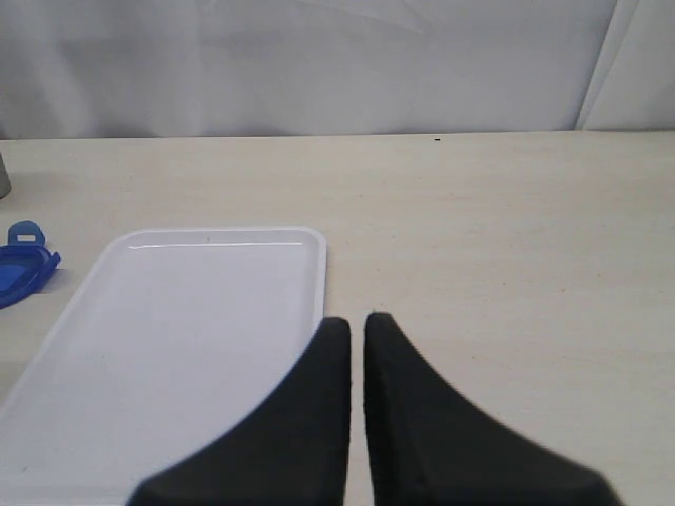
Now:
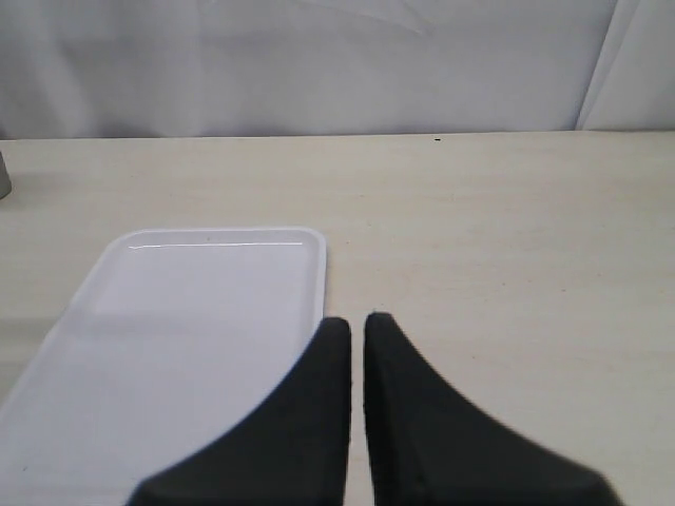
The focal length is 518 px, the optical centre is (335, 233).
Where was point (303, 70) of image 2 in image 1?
[302, 70]
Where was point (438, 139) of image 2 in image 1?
[438, 139]
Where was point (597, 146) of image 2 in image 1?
[597, 145]
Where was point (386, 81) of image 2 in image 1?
[386, 81]
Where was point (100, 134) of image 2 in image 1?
[100, 134]
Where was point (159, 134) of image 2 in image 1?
[159, 134]
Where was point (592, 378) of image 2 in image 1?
[593, 379]
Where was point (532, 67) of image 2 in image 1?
[532, 67]
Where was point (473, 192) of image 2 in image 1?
[473, 192]
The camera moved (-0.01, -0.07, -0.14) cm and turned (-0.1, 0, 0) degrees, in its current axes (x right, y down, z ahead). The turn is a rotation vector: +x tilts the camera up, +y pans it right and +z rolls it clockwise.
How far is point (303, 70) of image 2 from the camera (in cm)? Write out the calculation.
In image 1: (302, 70)
Lens distortion: small
With the camera's turn undone = (302, 70) rotated by (0.1, 0, 0) degrees = (302, 69)
Parallax in x = 302 − 303 = -1 px, too small to triangulate
Estimated depth ≈ 65.7 cm
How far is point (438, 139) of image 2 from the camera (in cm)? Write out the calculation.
In image 1: (438, 139)
Lens distortion: small
With the camera's turn undone = (438, 139) rotated by (0.1, 0, 0) degrees = (438, 138)
Parallax in y = 138 − 139 = -1 px, too small to triangulate
Estimated depth ≈ 69.4 cm
